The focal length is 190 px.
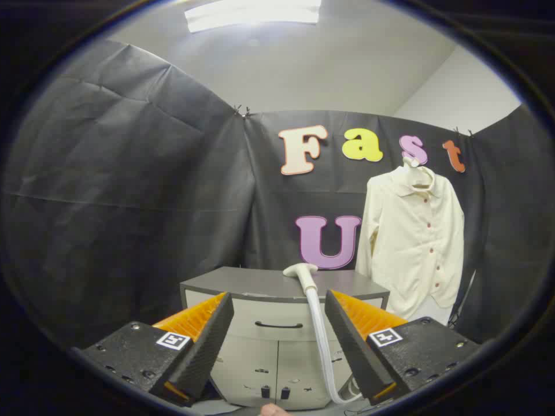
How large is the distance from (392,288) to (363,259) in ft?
0.50

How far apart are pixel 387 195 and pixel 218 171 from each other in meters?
0.67

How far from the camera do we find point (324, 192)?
35.76 inches

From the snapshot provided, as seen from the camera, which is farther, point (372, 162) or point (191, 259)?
point (372, 162)

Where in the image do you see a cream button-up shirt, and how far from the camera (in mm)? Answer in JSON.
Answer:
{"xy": [418, 242], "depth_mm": 484}

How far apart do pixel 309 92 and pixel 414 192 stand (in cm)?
204.7

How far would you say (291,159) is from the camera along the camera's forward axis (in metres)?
0.96

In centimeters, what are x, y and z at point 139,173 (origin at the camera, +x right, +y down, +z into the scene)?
(-41.3, -12.5, 44.9)

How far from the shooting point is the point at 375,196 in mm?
564

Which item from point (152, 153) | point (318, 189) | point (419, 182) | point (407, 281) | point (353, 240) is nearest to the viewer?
point (407, 281)

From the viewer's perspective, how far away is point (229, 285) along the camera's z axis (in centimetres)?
46.0

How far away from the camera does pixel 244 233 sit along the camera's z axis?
834 mm

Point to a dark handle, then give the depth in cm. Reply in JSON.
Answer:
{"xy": [278, 325], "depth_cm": 36.9}

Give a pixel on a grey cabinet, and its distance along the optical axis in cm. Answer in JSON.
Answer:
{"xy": [261, 284], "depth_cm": 49.3}

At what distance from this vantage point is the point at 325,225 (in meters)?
0.88

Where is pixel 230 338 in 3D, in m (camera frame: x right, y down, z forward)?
(-0.129, 0.392, 0.374)

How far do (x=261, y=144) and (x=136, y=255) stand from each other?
0.87 meters

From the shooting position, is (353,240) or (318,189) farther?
(318,189)

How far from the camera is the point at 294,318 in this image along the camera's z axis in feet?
1.20

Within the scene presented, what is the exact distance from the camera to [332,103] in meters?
1.99
